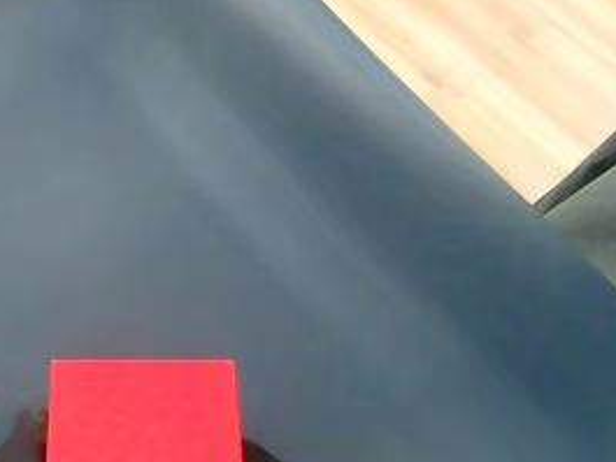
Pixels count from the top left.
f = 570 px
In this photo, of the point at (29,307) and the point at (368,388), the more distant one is the point at (368,388).
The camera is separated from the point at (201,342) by 6 inches.
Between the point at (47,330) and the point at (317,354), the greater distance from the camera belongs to the point at (317,354).
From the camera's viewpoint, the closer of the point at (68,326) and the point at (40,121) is the point at (68,326).
